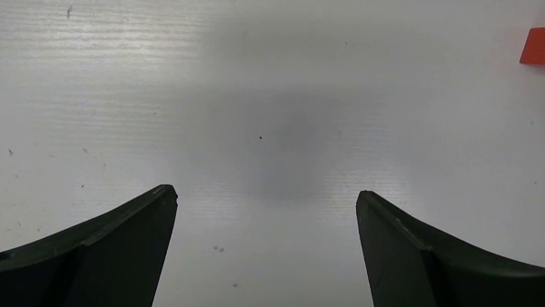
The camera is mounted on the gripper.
What's the distance from my viewpoint to the red-orange block at (x=542, y=39)? Use centimetres. Leave out the unit.
29.3
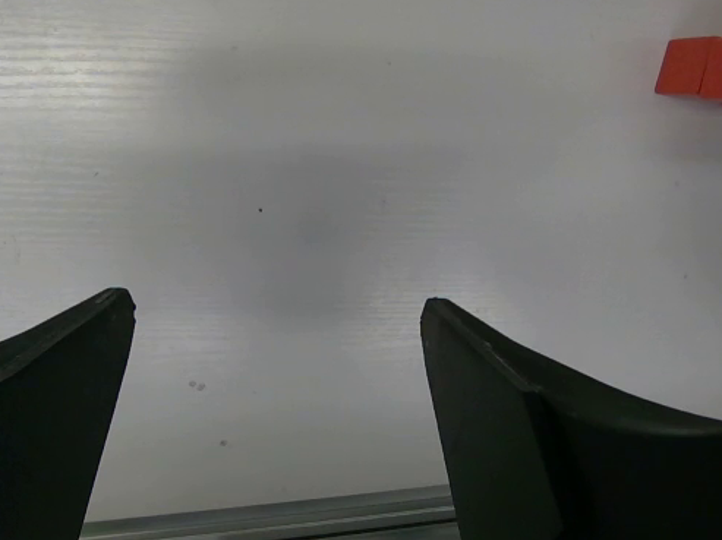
What's the distance from my viewpoint to the red-orange block at (x=686, y=53)? Use centimetres. Leave out the unit.
30.8
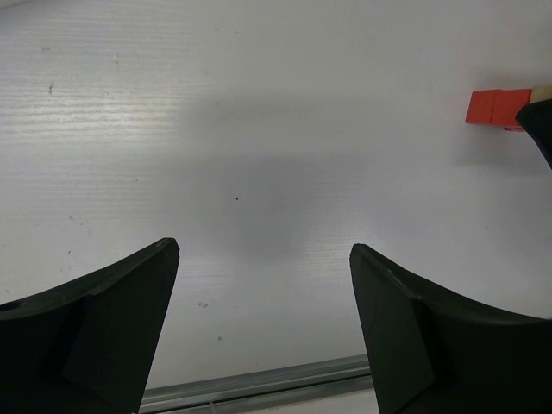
What's the distance from my viewpoint to the tan block? Use centimetres. Leave out the unit.
26.2
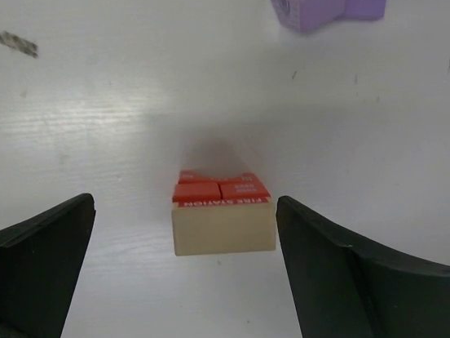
What's the distance from my viewpoint to the pale tan block at (x=242, y=227)? Use centimetres. Leave out the unit.
18.3
